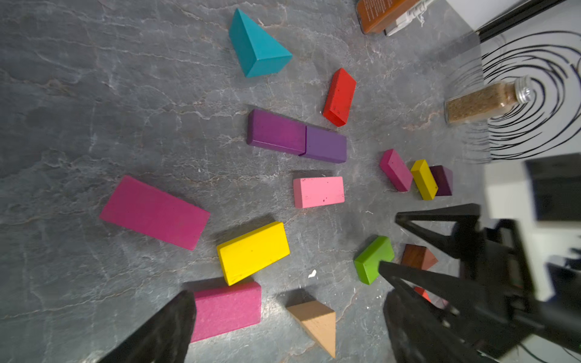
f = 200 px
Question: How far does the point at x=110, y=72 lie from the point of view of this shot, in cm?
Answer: 14.4

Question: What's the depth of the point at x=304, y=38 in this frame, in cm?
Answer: 24.1

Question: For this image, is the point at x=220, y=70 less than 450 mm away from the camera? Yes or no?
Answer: yes

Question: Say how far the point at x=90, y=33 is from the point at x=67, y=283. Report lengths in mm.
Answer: 156

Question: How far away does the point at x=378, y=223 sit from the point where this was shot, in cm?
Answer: 28.7

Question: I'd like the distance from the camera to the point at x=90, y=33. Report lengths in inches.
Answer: 5.5

